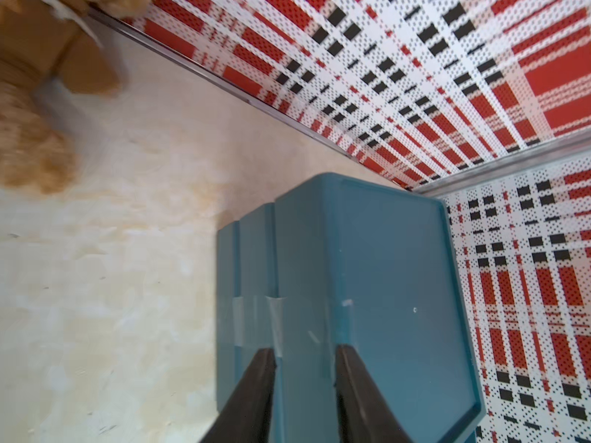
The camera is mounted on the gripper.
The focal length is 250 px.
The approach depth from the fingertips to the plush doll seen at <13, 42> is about 7.1 in.
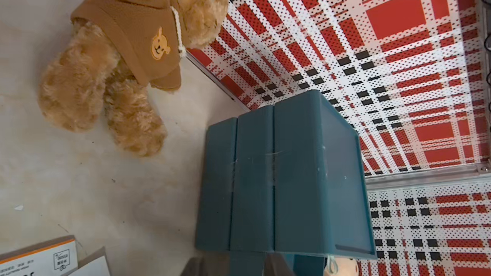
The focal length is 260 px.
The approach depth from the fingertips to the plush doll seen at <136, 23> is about 10.6 in.
